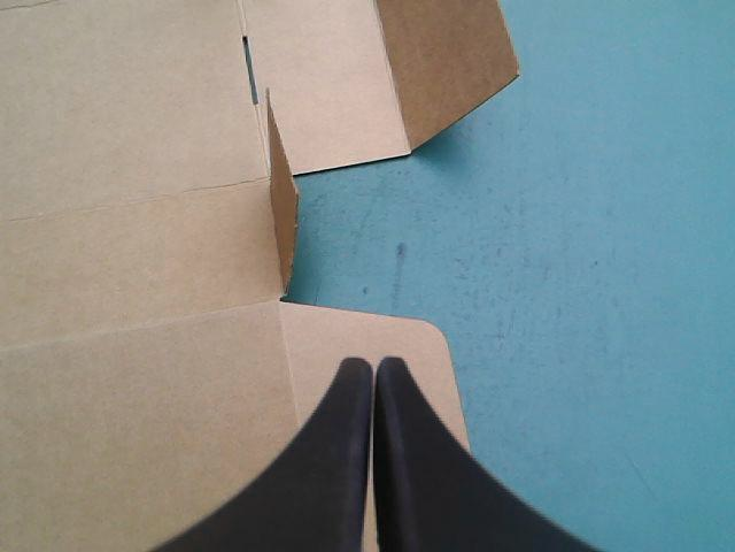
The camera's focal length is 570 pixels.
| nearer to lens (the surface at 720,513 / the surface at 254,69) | the surface at 720,513 |
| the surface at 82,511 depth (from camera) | 33.8 cm |
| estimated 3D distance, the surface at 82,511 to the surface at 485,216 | 31.3 cm |
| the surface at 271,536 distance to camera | 6.1 cm |
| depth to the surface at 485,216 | 39.7 cm |
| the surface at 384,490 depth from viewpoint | 9.3 cm |
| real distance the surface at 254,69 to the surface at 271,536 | 41.8 cm |
